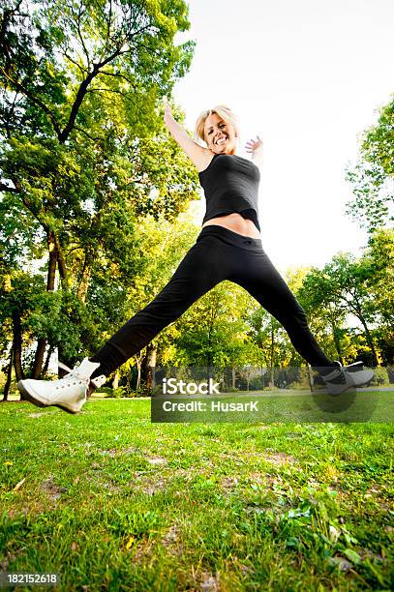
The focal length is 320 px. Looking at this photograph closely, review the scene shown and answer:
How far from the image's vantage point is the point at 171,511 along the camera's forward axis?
7.83ft

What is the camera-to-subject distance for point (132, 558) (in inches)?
70.2

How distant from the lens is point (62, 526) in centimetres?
208

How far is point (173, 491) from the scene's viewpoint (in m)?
2.78

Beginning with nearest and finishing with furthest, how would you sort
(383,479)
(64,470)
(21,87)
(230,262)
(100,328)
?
(230,262) < (383,479) < (64,470) < (21,87) < (100,328)

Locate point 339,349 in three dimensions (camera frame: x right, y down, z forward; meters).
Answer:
(15.49, 5.85, 34.69)

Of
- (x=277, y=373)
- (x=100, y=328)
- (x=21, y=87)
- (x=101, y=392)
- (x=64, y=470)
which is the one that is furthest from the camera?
(x=101, y=392)

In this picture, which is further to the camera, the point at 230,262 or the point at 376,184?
the point at 376,184

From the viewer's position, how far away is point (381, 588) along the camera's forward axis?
146 centimetres

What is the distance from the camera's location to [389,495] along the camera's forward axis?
2.53 m

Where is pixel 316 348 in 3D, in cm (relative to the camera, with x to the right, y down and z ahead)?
(104, 46, 278)

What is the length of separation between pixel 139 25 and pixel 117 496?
1337cm

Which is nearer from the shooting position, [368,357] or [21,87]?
[21,87]

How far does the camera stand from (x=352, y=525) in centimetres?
200

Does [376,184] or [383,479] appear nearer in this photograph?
[383,479]

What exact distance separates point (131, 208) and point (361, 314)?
27244 mm

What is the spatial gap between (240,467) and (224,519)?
1367mm

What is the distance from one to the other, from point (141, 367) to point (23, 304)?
2255 centimetres

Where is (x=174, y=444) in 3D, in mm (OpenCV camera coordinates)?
(-339, 2259, 4844)

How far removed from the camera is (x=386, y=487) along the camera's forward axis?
272cm

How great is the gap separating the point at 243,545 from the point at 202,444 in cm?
302

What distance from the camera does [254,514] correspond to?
2.30 m

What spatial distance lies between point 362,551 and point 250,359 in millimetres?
26328
